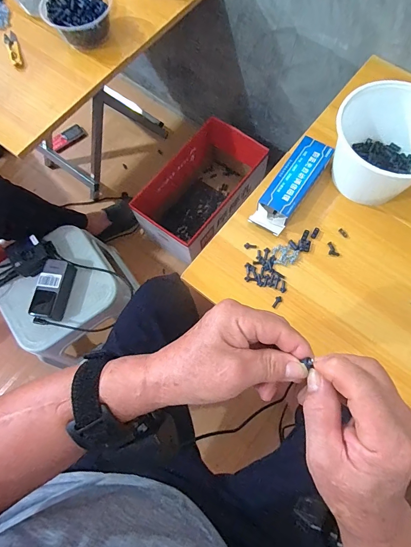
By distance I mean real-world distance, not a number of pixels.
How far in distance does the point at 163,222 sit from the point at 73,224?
284mm

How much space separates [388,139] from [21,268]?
31.65 inches

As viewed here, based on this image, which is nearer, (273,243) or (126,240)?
(273,243)

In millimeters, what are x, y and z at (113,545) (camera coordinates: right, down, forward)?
(-76, 227, 281)

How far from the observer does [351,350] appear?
47.1cm

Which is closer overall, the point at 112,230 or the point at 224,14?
the point at 224,14

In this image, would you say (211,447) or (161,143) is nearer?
(211,447)

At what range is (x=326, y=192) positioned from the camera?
56.0 centimetres

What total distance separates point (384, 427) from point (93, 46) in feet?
2.783

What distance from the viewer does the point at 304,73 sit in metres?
0.775

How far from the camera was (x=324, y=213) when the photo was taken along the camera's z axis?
542 millimetres

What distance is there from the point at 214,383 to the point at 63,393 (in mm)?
122

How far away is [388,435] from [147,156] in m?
1.222

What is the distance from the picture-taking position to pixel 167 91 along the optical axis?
1.241 meters

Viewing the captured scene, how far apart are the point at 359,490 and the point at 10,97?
0.844m

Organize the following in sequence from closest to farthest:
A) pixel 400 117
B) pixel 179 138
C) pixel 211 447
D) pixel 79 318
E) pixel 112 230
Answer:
pixel 400 117 < pixel 79 318 < pixel 211 447 < pixel 112 230 < pixel 179 138

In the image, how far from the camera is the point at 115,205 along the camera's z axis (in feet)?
3.587

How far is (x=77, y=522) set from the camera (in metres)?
0.290

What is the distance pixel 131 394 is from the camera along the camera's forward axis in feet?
0.831

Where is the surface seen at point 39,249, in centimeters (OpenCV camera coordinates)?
(-38.6, -5.7, 79.5)

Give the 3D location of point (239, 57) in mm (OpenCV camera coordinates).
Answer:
(93, -581, 881)

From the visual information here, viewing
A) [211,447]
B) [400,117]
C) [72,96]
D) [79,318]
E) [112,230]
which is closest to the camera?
[400,117]

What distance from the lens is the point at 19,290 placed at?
0.800 m
